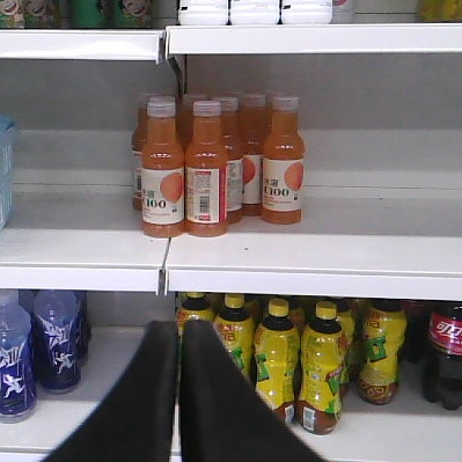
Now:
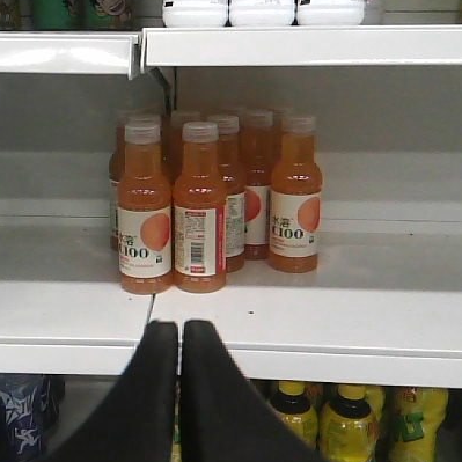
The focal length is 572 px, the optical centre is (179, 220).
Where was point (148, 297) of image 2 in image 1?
[165, 239]
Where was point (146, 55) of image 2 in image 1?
[169, 46]
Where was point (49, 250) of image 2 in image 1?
[82, 209]
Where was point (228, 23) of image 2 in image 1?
[229, 23]
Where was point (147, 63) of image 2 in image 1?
[170, 52]
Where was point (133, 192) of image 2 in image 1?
[154, 156]
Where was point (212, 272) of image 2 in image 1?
[216, 220]
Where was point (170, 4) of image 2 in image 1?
[185, 8]
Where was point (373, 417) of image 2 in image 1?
[343, 334]
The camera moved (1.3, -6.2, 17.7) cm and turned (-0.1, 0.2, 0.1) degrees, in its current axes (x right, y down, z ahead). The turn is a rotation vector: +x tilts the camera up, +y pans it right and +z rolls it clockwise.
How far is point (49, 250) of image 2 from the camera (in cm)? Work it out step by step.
Same point in image 1: (82, 209)
Lens distortion: small
Corrected for the turn = (82, 209) rotated by (0.1, -0.2, -0.1) degrees = (80, 208)
Disparity in y = 208 - 250 = -42 px
Pixels from centre = 208 - 220 = -12 px
Depth = (focal length * move down - pixels from centre * move ahead) / disparity = (572 * (-6.2) - (-12) * 17.7) / (-42) = (-3546.4 - (-212.4)) / (-42) = -3334 / (-42) = 79.4 cm
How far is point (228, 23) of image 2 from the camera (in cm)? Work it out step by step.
Same point in image 1: (229, 23)
Lens distortion: small
Corrected for the turn = (229, 23) rotated by (0.1, -0.2, -0.1) degrees = (227, 22)
Disparity in x = 227 - 228 = -1 px, too small to triangulate
Estimated depth ~ 56.6 cm
